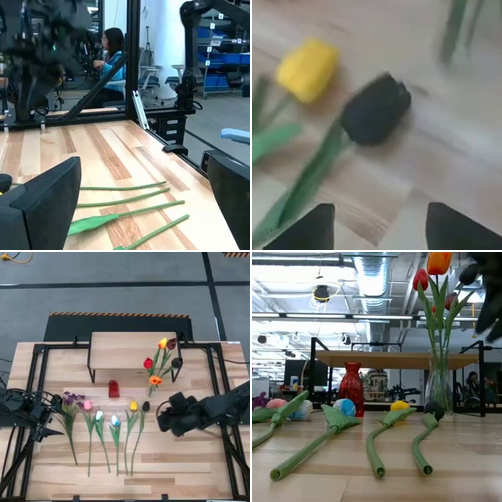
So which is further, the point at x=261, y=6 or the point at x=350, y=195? The point at x=261, y=6.
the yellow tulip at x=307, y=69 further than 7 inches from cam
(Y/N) Y.
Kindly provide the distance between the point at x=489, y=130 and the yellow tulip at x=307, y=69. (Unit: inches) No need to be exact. 5 inches.
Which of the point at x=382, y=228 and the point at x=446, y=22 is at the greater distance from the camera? The point at x=446, y=22.
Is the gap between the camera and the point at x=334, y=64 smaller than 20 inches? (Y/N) Y.
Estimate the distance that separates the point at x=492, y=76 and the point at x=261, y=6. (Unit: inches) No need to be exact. 7 inches.
